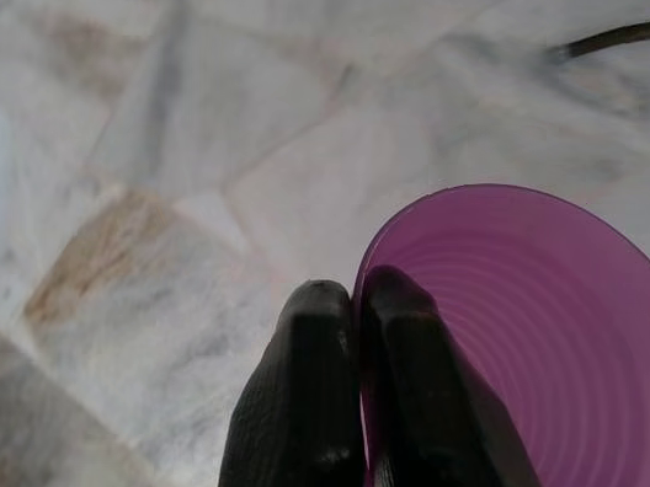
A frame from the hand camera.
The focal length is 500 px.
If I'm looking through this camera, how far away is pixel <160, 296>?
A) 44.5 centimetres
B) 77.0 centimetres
B
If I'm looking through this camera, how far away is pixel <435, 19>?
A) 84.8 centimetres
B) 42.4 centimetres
A
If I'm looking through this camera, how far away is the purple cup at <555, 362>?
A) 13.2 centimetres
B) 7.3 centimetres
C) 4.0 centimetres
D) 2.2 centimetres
A
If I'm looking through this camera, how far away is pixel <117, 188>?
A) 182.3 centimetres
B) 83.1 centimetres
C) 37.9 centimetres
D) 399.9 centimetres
B
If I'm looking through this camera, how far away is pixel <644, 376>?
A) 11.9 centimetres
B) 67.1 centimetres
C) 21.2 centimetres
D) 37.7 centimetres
A
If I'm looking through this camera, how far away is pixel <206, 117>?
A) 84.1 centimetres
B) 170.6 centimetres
A
